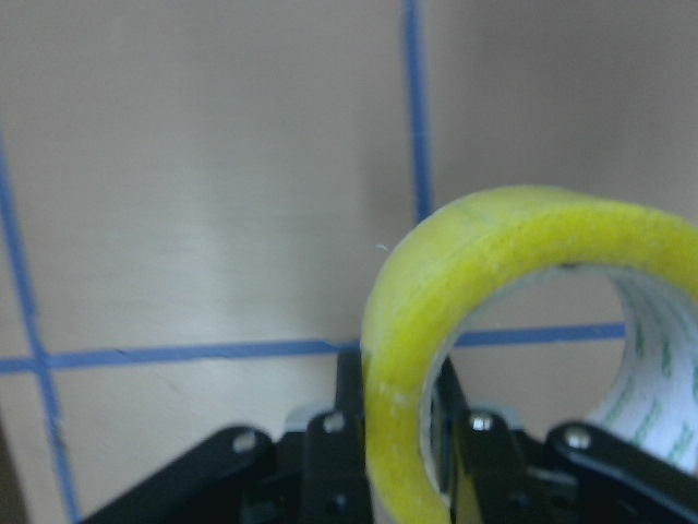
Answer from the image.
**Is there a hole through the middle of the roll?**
Yes, there is.

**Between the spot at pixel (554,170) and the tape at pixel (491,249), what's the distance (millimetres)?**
201 mm

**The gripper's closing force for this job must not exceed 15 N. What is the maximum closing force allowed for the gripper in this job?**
The maximum closing force allowed is 15 N.

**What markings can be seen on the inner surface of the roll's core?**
The white inner surface has repeated green printed markings.

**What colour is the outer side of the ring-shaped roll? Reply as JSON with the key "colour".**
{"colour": "yellow"}

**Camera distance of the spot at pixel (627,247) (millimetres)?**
127 mm

